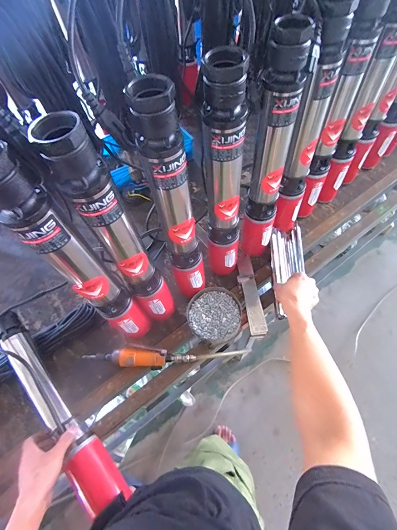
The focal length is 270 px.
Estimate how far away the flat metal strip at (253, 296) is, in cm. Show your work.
Edges: (240, 254), (260, 337)
Actual size parallel to the image plane ≈ 23.0 cm
Size in the image = √((260 − 240)² + (337 − 254)²) = 85 px
Depth = focal length × actual size ÷ size in the image = 270 × 23.0 ÷ 85 = 73.1 cm
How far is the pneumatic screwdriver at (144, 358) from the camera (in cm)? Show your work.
Edges: (85, 355), (191, 362)
Actual size parallel to the image plane ≈ 26.0 cm
Size in the image = √((191 − 85)² + (362 − 355)²) = 106 px
Depth = focal length × actual size ÷ size in the image = 270 × 26.0 ÷ 106 = 66.2 cm
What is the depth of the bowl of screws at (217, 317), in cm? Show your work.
Edges: (213, 286), (213, 347)
Actual size parallel to the image plane ≈ 15.8 cm
Size in the image = 347 − 286 = 61 px
Depth = focal length × actual size ÷ size in the image = 270 × 15.8 ÷ 61 = 69.9 cm
